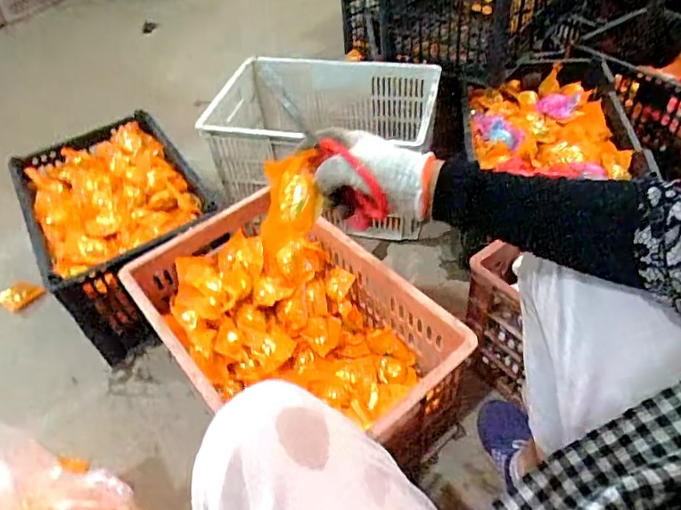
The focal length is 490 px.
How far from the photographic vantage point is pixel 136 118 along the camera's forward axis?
117.9 cm

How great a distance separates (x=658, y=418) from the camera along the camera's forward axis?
1.332 feet

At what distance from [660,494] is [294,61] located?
3.428 ft

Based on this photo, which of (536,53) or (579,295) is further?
(536,53)

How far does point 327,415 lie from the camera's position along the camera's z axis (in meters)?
0.403

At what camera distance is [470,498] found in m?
0.745

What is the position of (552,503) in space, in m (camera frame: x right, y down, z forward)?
(0.180, 0.211, 0.421)

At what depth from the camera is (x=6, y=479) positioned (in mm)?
505

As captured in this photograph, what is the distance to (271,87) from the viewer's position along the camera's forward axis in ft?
3.913

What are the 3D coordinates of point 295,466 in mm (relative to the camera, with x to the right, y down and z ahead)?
(-32, 150, 351)

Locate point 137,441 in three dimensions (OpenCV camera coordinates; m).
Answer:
(-0.336, 0.310, 0.821)

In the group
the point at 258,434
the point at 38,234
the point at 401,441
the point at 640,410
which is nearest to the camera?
the point at 258,434

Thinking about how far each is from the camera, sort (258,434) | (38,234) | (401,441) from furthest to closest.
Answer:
1. (38,234)
2. (401,441)
3. (258,434)

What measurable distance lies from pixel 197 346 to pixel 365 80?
736mm

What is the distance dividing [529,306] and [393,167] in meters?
0.209

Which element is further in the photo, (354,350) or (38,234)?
(38,234)

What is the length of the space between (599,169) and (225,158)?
0.738 metres

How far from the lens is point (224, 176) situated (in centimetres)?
112.0

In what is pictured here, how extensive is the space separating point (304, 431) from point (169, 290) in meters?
0.551

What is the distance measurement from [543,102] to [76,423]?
108.4 cm

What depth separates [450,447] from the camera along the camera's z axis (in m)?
0.780

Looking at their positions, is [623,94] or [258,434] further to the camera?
[623,94]

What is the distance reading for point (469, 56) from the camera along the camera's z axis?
3.539 feet
